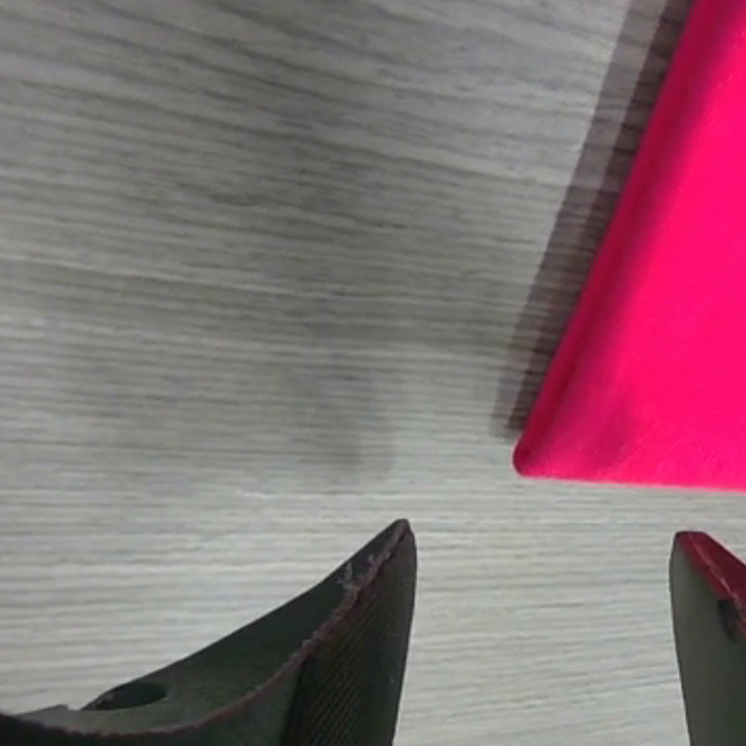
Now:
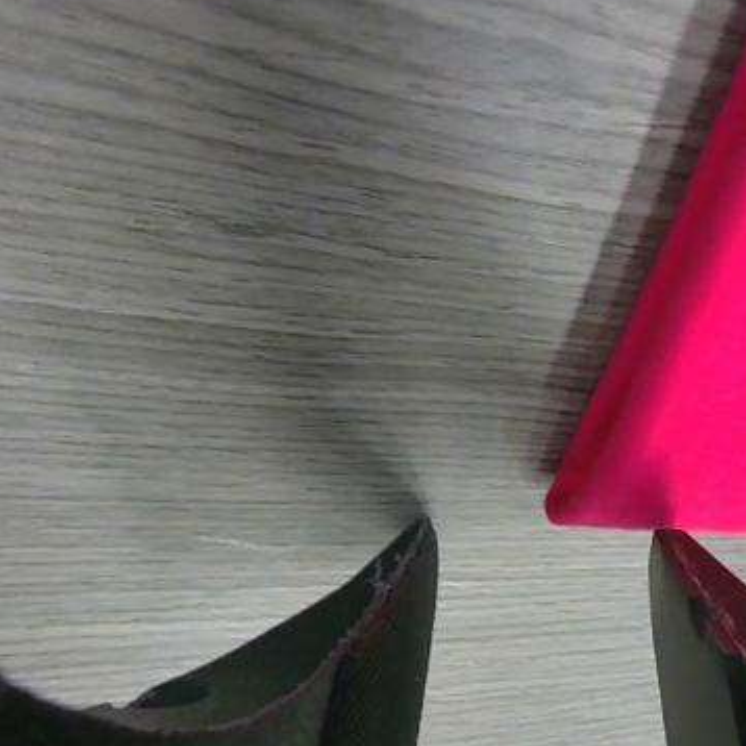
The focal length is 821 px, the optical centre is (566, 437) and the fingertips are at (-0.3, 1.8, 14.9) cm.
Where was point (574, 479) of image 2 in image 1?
[540, 436]
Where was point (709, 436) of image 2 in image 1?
[662, 397]
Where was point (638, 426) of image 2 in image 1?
[596, 388]
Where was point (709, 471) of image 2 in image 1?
[663, 431]
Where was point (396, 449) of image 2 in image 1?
[375, 403]
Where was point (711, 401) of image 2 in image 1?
[662, 364]
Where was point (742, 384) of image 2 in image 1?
[689, 344]
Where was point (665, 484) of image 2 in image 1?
[623, 443]
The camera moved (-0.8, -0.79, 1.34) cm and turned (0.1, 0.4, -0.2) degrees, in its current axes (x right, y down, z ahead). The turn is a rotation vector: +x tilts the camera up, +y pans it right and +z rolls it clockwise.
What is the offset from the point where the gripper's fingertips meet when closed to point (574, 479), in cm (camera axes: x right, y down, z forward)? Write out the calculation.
Same point in image 1: (540, 436)
Lens distortion: small
Without the rotation = (540, 436) rotated by (-0.1, -0.4, 0.2) degrees = (534, 437)
Shift in y = 437 - 479 = -42 px
Pixels from centre = 437 - 437 = 0 px
Depth = (focal length * move down - pixels from centre * move ahead) / shift = (821 * (-0.79) - 0 * 1.34) / (-42) = (-648.59 - 0) / (-42) = -648.59 / (-42) = 15.4 cm
Right of the camera = (x - centre x) * depth / focal length = (574 - 566) * 15.4 / 821 = 0.2 cm
Down from the camera = (y - centre y) * depth / focal length = (479 - 437) * 15.4 / 821 = 0.8 cm
Offset = (right, down, depth) - fingertips = (0.2, 0.8, 15.4) - (-0.3, 1.8, 14.9) = (0.5, -1.0, 0.5) cm
If I closed now, would that point be between the fingertips? maybe
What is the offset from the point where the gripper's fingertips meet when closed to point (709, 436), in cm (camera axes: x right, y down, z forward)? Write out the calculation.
Same point in image 1: (662, 397)
Lens distortion: small
Without the rotation = (662, 397) rotated by (-0.1, -0.4, 0.2) degrees = (656, 399)
Shift in x = 656 - 709 = -53 px
Pixels from centre = 656 - 566 = 90 px
Depth = (focal length * move right - pixels from centre * move ahead) / shift = (821 * (-0.8) - 90 * 1.34) / (-53) = (-656.8 - 120.6) / (-53) = -777.4 / (-53) = 14.7 cm
Right of the camera = (x - centre x) * depth / focal length = (709 - 566) * 14.7 / 821 = 2.6 cm
Down from the camera = (y - centre y) * depth / focal length = (436 - 437) * 14.7 / 821 = 0.0 cm
Offset = (right, down, depth) - fingertips = (2.6, 0.0, 14.7) - (-0.3, 1.8, 14.9) = (2.9, -1.8, -0.2) cm
If I closed now, would that point be between the fingertips? maybe
